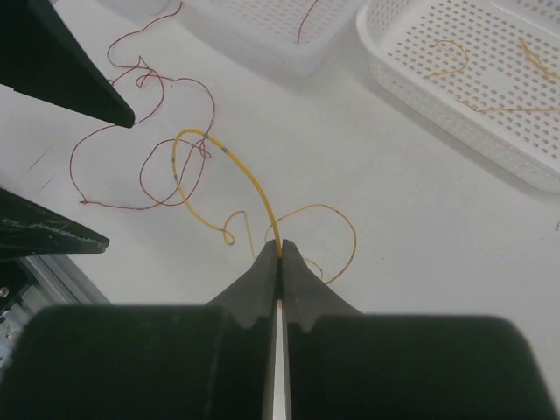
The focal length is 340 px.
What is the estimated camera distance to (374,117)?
45.5 cm

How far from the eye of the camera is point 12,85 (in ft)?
0.621

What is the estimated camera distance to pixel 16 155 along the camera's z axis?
50.2 centimetres

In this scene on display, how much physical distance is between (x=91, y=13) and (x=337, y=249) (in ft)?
1.842

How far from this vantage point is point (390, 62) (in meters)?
0.374

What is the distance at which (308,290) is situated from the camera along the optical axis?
9.1 centimetres

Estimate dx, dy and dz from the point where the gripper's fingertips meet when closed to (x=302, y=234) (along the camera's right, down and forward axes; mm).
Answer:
(22, 13, 274)

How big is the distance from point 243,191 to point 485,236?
0.300 metres

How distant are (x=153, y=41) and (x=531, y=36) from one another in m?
0.545

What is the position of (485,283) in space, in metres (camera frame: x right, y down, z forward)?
(0.227, 0.085, 0.384)

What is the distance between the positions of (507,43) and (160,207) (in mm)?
516

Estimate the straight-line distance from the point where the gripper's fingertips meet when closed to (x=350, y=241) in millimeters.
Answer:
277

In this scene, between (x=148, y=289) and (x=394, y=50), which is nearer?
(x=148, y=289)

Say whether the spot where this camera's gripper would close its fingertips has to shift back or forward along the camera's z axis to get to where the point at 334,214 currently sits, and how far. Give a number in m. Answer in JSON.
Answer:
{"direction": "forward", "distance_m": 0.276}

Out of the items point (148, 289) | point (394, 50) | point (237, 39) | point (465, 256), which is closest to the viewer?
point (465, 256)

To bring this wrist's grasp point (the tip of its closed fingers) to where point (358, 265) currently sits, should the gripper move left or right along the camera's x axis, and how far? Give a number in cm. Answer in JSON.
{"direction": "right", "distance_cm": 8.8}

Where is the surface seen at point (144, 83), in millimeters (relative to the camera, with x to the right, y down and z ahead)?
(-215, -191, 512)

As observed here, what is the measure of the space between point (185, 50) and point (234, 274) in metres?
0.354

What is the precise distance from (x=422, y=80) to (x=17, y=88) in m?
0.356

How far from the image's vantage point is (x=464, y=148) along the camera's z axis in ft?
1.411

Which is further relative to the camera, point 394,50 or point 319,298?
point 394,50

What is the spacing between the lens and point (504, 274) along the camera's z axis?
1.260 feet

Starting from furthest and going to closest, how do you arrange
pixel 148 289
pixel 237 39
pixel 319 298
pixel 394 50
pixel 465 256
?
pixel 237 39
pixel 394 50
pixel 148 289
pixel 465 256
pixel 319 298

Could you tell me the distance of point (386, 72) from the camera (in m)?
0.409

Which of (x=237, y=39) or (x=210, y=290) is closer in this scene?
(x=210, y=290)

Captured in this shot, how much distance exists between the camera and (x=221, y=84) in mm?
499

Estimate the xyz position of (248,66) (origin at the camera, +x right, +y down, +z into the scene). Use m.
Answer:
(-0.056, -0.212, 0.502)
